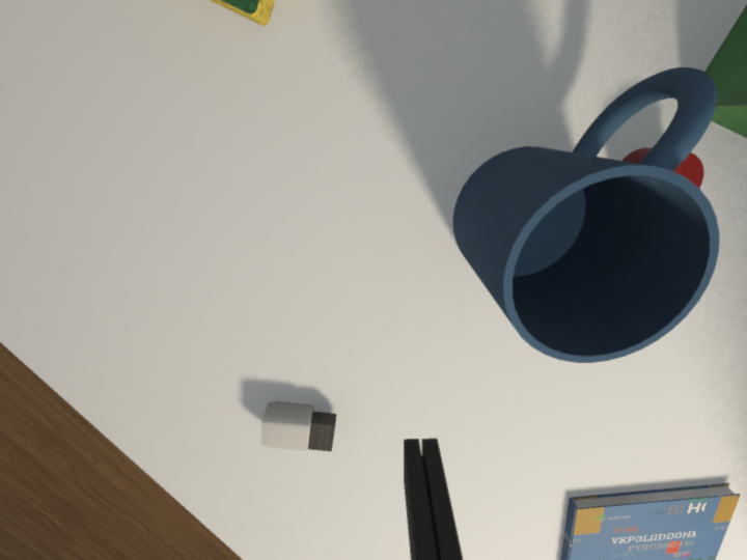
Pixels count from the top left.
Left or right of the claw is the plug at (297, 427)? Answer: left
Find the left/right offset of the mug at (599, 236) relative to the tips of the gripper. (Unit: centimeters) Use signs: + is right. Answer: 10
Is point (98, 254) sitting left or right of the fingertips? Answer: left
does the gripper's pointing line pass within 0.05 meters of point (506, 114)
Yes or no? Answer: no
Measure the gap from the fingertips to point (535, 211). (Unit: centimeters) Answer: 8
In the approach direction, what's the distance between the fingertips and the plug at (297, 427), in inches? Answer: 4
